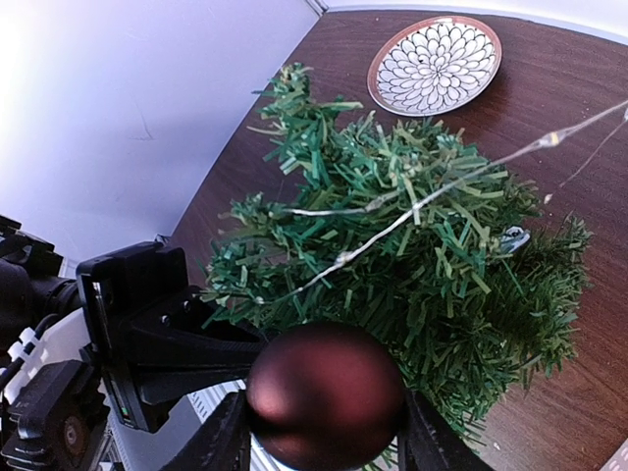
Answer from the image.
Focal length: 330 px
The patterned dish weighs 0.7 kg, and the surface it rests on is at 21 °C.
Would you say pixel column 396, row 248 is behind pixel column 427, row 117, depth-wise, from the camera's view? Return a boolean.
false

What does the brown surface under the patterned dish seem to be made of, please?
Wood, or a wood-look material.

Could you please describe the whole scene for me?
A small artificial evergreen tree with a string of lights stands on a dark wooden surface, with a shiny dark red ball in front of it near black gripper fingers. Behind the tree is a round dish with a white petal pattern and a reddish-brown rim. Another black robotic arm or gripper is visible on the left, against a pale wall.

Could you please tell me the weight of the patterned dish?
0.7 kg.

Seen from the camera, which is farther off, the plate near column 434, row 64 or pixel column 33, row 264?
the plate near column 434, row 64

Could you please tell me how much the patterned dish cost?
I can't tell its price from the photo.

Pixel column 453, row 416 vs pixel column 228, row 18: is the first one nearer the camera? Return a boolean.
true

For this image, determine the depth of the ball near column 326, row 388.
80 millimeters

